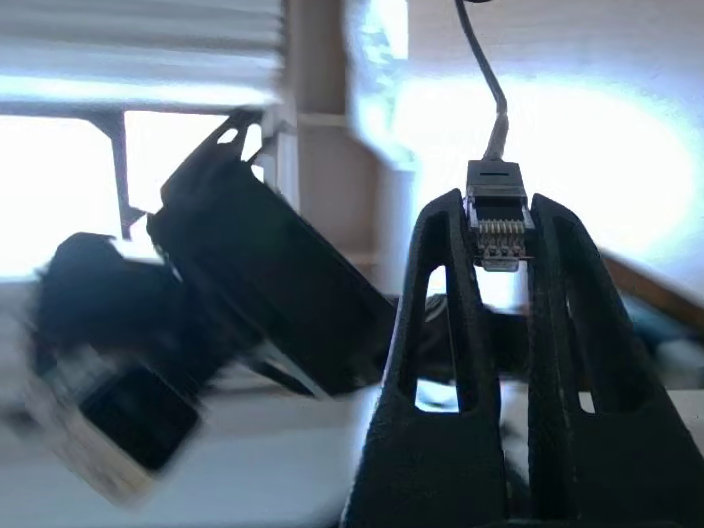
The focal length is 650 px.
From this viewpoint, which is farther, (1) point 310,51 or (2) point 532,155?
(1) point 310,51

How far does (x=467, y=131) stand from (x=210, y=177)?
2.240 ft

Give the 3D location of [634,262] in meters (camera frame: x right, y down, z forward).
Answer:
(0.249, -0.001, 0.543)

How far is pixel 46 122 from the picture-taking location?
256.0 centimetres

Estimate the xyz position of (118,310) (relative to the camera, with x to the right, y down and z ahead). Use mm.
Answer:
(-104, 21, 314)

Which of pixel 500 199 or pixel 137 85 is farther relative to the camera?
pixel 137 85

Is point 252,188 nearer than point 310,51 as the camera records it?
Yes

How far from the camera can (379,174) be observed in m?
2.724

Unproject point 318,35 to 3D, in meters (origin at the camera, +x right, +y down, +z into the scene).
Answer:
(-0.124, -0.887, 2.520)

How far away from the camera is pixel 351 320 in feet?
0.965

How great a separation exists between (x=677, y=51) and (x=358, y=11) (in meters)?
2.098

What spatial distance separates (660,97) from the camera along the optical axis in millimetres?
477

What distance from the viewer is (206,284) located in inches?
11.36

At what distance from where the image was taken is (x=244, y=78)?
2.516m

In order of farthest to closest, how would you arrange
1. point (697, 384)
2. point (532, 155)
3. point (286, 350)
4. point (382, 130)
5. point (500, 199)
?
1. point (382, 130)
2. point (532, 155)
3. point (697, 384)
4. point (286, 350)
5. point (500, 199)

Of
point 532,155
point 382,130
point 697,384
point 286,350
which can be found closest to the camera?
point 286,350

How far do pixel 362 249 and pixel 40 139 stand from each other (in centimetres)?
129.2

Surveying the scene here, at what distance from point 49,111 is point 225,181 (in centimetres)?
254.2

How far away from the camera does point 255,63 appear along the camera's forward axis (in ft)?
8.232

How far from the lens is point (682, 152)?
0.459m

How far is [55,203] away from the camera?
265.0 centimetres

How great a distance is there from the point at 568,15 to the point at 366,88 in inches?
71.57

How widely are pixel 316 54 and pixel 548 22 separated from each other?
199.7cm
